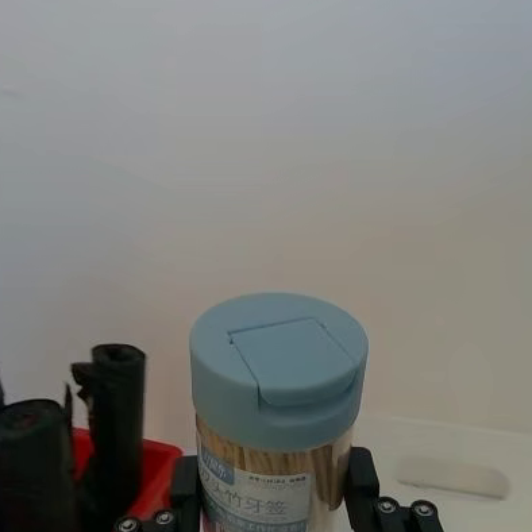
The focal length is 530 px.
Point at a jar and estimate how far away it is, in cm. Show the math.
Pixel: (278, 359)
Edge pixels: (197, 436), (350, 436)
Apparent size = 350 - 197 = 153 px
True size ≈ 4.0 cm
Distance from the camera = focal length * true size / apparent size = 530 * 4.0 / 153 = 13.9 cm
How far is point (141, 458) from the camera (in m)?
0.414
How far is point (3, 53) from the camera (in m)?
0.468
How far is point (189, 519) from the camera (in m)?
0.141
